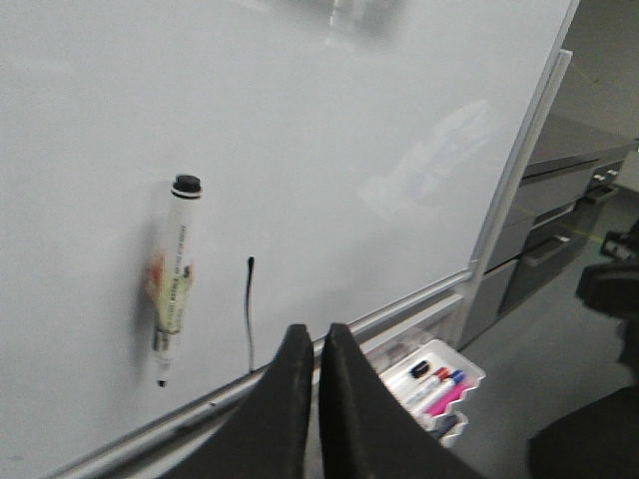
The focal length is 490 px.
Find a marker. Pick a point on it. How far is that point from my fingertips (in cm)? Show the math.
Where the fingertips would meet: pixel (318, 359), depth: about 11.6 cm
Marker: pixel (176, 278), depth: about 27.4 cm
Forward = object depth - fingertip depth = 27.4 - 11.6 = 15.8 cm
Right of the fingertips: about -8.0 cm
Down from the fingertips: about 0.0 cm
Distance = sqrt(forward^2 + right^2 + down^2) = sqrt(15.8^2 + (-8.0)^2 + 0.0^2) = 17.7 cm
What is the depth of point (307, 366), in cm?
9.1
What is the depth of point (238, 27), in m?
0.261
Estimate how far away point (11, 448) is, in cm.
26.9
